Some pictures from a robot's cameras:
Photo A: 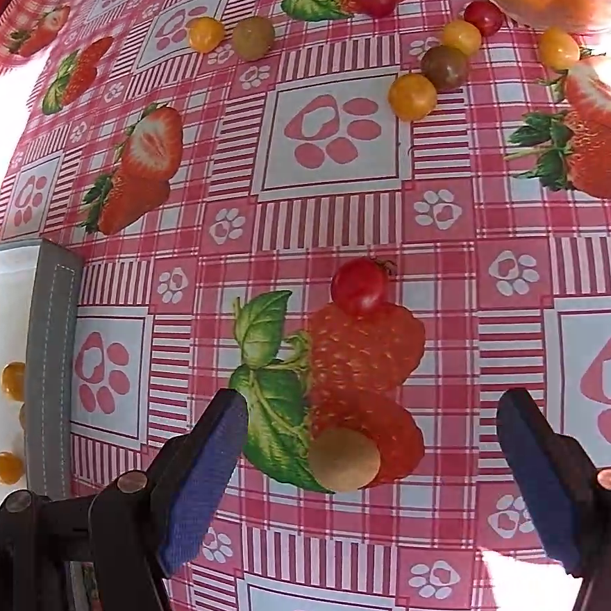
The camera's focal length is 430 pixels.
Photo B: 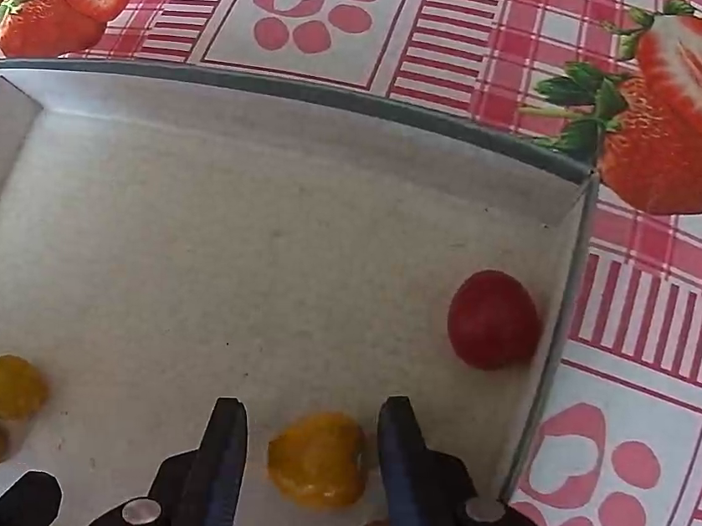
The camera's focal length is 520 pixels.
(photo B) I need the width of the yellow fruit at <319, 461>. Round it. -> The true width of the yellow fruit at <319, 461> is 2 centimeters.
